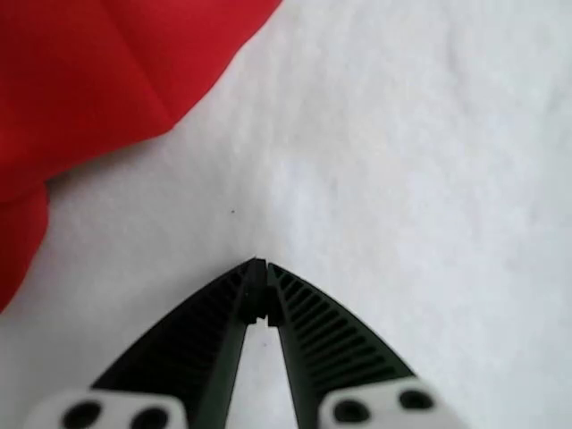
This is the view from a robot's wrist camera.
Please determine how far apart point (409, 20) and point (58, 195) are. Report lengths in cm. 12.2 centimetres
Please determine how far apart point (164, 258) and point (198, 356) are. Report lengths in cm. 5.3 centimetres
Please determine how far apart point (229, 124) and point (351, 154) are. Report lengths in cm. 3.9 centimetres
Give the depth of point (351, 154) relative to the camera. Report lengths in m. 0.124 metres
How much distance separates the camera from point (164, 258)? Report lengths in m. 0.134 metres
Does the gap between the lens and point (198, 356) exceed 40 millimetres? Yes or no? Yes
